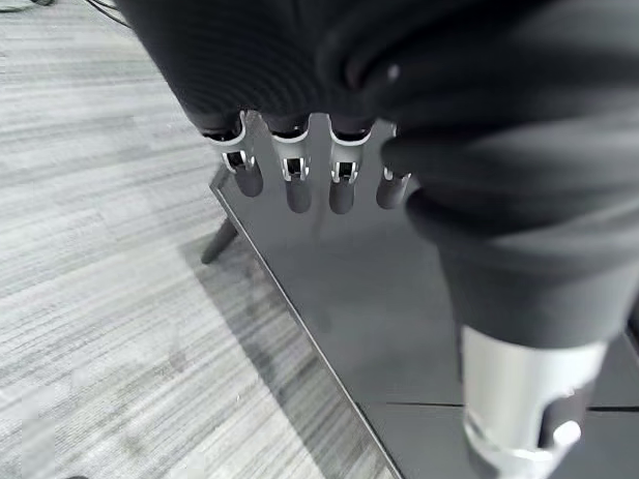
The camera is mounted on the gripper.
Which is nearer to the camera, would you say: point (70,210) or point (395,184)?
The closer one is point (395,184).
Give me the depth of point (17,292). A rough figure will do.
19 in from the camera.
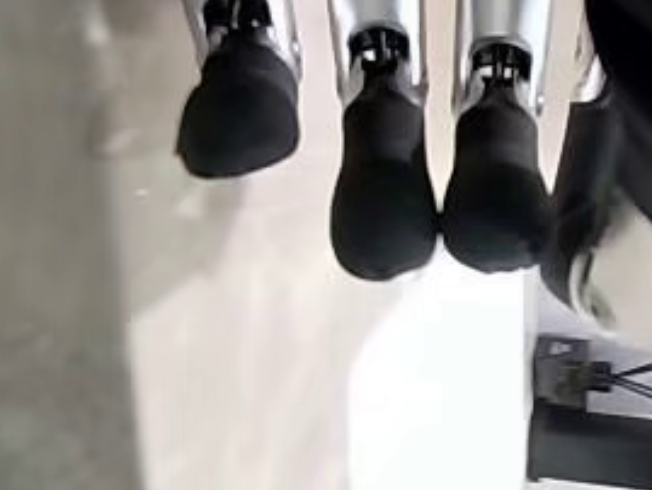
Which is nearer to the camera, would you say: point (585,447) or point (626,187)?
The closer one is point (626,187).
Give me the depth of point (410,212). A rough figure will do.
5 in from the camera.
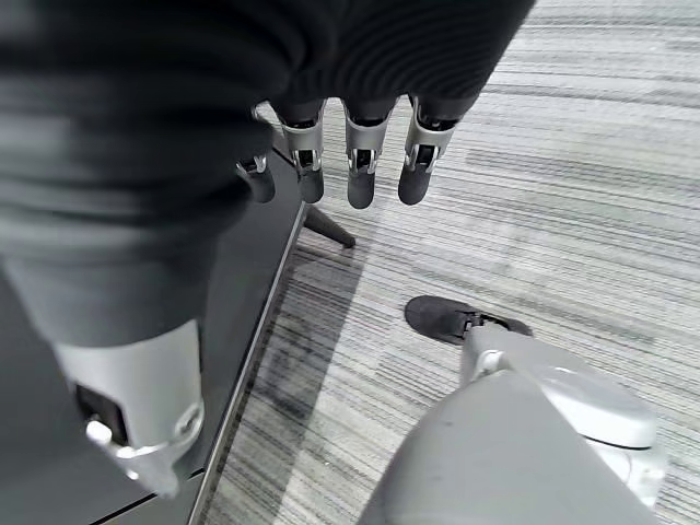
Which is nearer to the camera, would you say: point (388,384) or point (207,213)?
The closer one is point (207,213).
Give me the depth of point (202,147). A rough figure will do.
2 in from the camera.
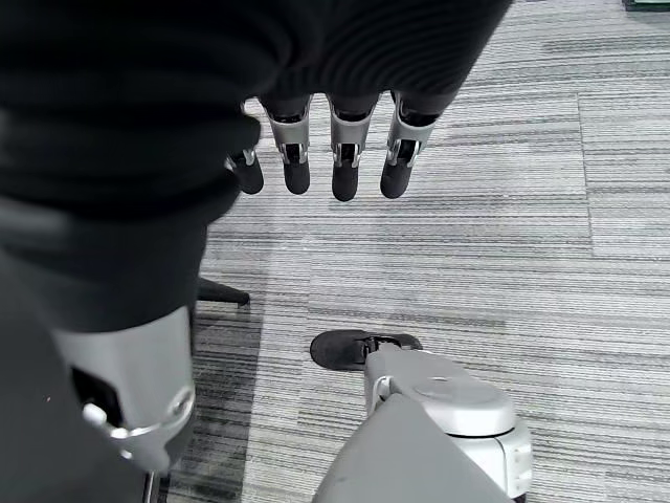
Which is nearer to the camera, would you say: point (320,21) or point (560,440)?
The closer one is point (320,21).
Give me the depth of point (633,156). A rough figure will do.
21 in from the camera.
